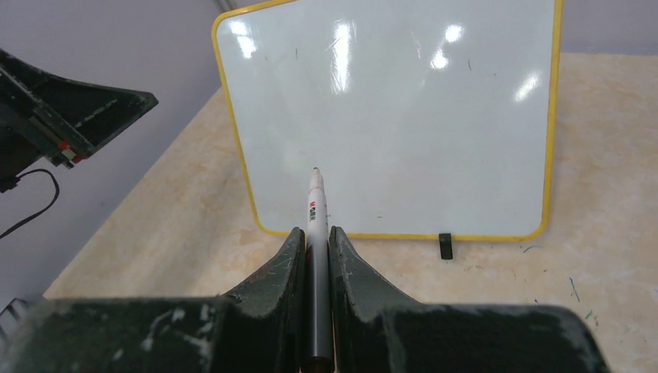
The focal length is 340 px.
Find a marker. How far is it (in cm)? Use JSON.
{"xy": [318, 333], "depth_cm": 9.1}
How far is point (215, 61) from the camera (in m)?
0.82
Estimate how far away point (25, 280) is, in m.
0.60
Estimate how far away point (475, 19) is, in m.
0.30
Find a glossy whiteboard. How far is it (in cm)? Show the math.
Position in the image: (389, 92)
Opposite edges: (233, 119), (553, 119)
Size in the image = 553 − 233 = 320 px
Real size ≈ 34.3 cm
Depth = focal length × real size ÷ size in the image = 340 × 34.3 ÷ 320 = 36.4 cm
